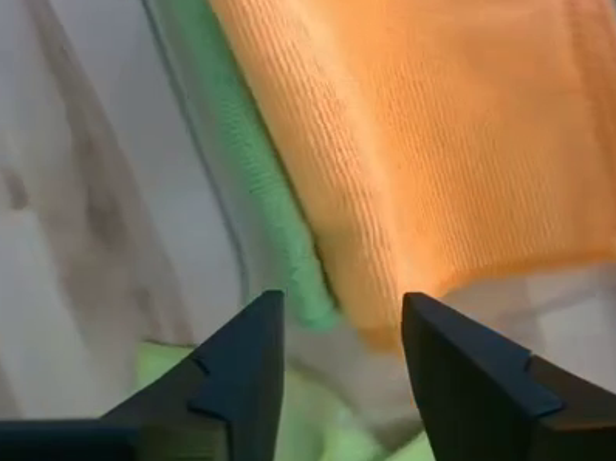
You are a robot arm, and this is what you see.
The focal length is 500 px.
Would turning the camera right swing it away from or toward the green towel at (x=209, y=82)?

away from

Is the claim 'the green towel at (x=209, y=82) is not on the left side of the photo' correct?

no

